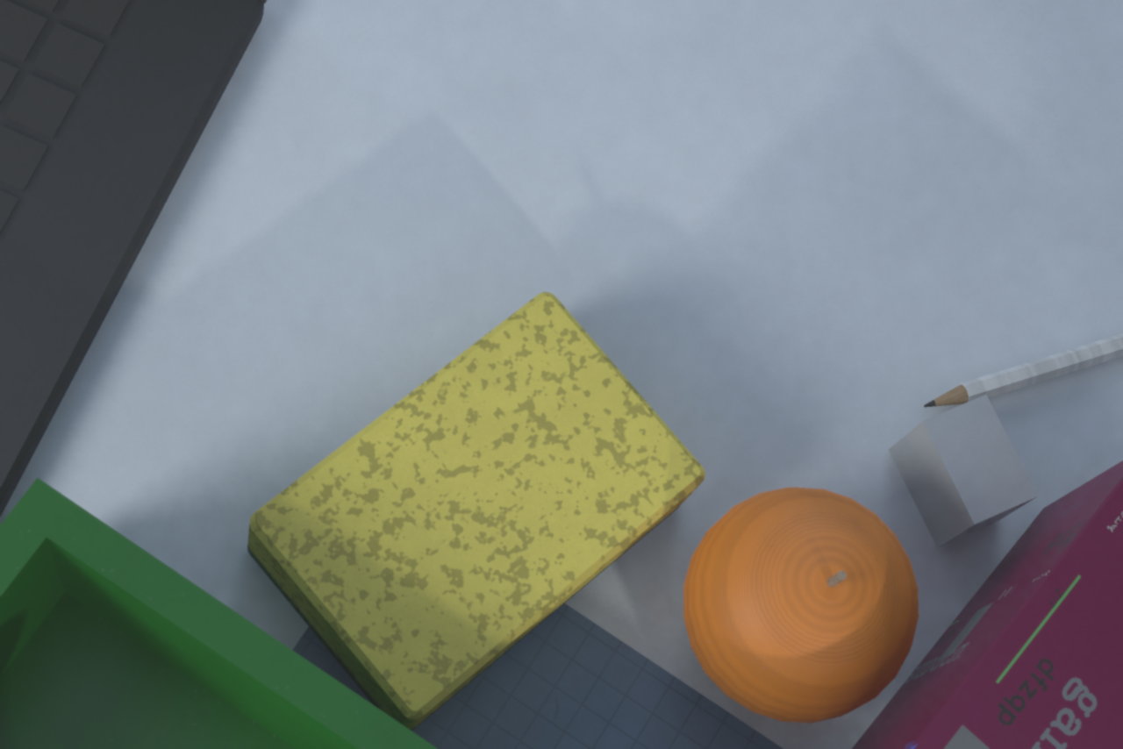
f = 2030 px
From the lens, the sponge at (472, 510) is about 57.7 cm away.
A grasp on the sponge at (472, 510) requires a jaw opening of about 7.4 cm.
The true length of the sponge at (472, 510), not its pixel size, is 11.6 cm.
